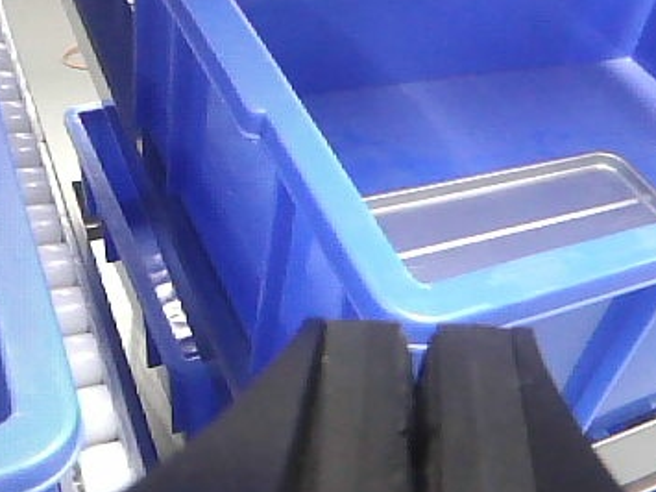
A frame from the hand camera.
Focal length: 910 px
Point (401, 426) or the silver tray at (518, 209): which one is farther away from the camera?
(1) point (401, 426)
(2) the silver tray at (518, 209)
2
I need the actual distance from point (634, 402) to the silver tray at (518, 209), not the on-screen one.
(1) 17.0 cm
(2) 9.1 cm
1
Point (401, 426) is how far from point (276, 213)?
(1) 15.8 cm
(2) 28.2 cm
2
Estimate depth: point (413, 374).
(1) 11.2 cm
(2) 6.6 cm
(3) 3.9 cm
(4) 2.3 cm
1
Determine the distance from point (61, 468) to point (499, 19).
(1) 55.8 cm
(2) 88.8 cm
(3) 141.1 cm
(4) 35.1 cm
1
From the camera's point of view, is point (61, 468) or point (276, 213) farther away?
(1) point (61, 468)
(2) point (276, 213)
2
Please tell me the depth of point (634, 402) as seen from the camera.
(1) 47.7 cm
(2) 15.0 cm
(3) 26.7 cm
1
